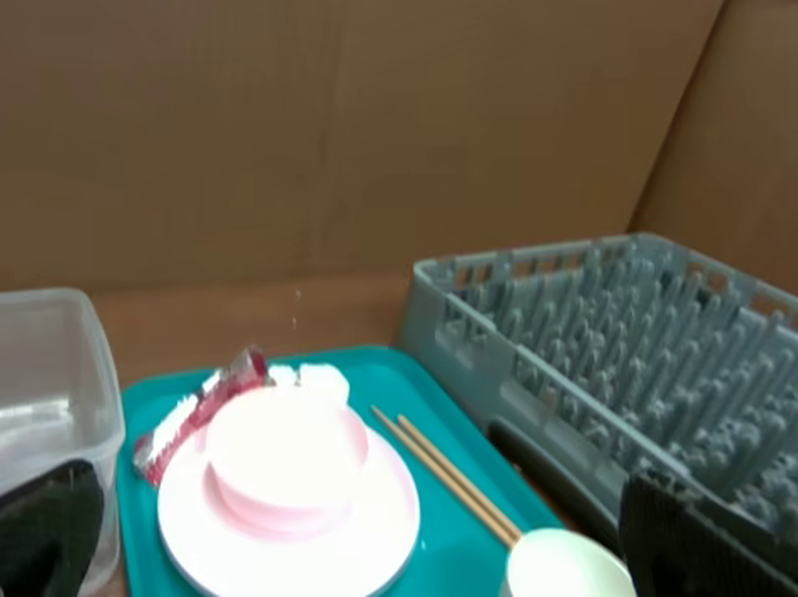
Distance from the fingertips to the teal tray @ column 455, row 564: 13.4 inches.
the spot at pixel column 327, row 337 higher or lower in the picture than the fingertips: Higher.
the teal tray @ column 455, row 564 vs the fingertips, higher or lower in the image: Lower.
